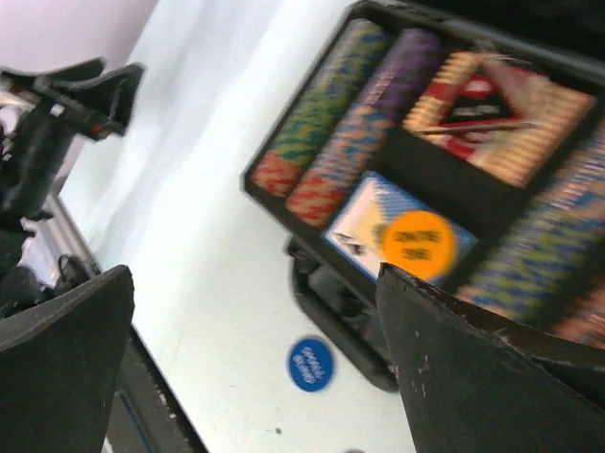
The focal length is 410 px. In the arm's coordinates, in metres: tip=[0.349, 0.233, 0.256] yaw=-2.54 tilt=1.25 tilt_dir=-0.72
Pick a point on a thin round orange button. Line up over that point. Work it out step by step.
Thin round orange button: at (421, 237)
Where the gripper would land: (434, 311)
Error right in the picture ≈ 0.014 m (as if seen from straight overhead; perspective puts the point's pixel left of the landing spot)
Error up in the picture ≈ 0.046 m
Picture right, in the arm's axes = (cos(yaw), sin(yaw)) = (cos(-2.54), sin(-2.54)) = (-0.824, -0.566)
Picture up, in the arm's axes = (-sin(yaw), cos(yaw)) = (0.566, -0.824)
Move = error right × picture right + error up × picture up = 0.014 × (-0.824, -0.566) + 0.046 × (0.566, -0.824) = (0.014, -0.046) m
New position = tip + move = (0.349, 0.233) + (0.014, -0.046) = (0.363, 0.187) m
Distance to move = √(0.014² + (-0.046)²) = 0.048 m
Lined up to begin with (within 0.02 m)? 0.048 ≥ 0.02, so no
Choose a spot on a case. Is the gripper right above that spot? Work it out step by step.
Case: at (579, 33)
Where the gripper would land: (434, 311)
Error right in the picture ≈ 0.123 m
Error up in the picture ≈ 0.160 m
Picture right, in the arm's axes = (cos(yaw), sin(yaw)) = (cos(-2.54), sin(-2.54)) = (-0.824, -0.566)
Picture up, in the arm's axes = (-sin(yaw), cos(yaw)) = (0.566, -0.824)
Move = error right × picture right + error up × picture up = 0.123 × (-0.824, -0.566) + 0.160 × (0.566, -0.824) = (-0.011, -0.201) m
New position = tip + move = (0.349, 0.233) + (-0.011, -0.201) = (0.338, 0.032) m
Distance to move = √((-0.011)² + (-0.201)²) = 0.201 m
Lined up (within 0.02 m)? 0.201 ≥ 0.02, so no
